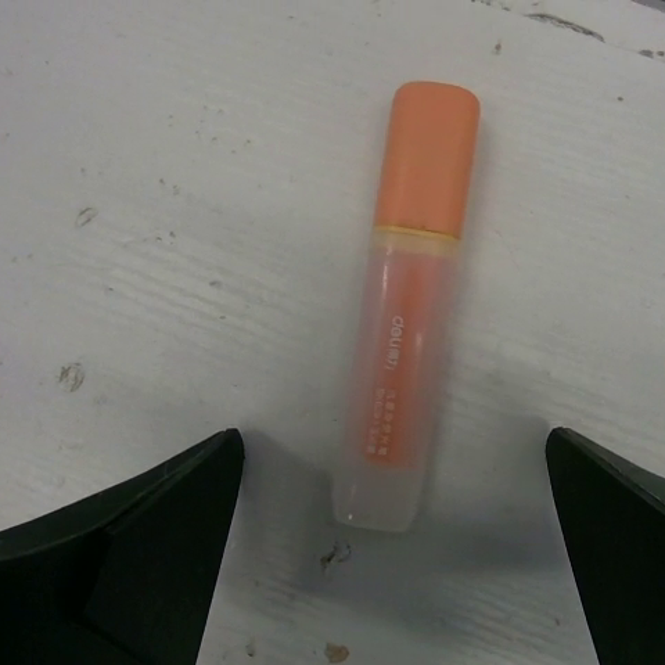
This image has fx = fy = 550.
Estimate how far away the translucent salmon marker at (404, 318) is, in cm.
14.3
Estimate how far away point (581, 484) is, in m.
0.121
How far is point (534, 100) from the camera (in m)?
0.158
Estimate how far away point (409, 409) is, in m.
0.141
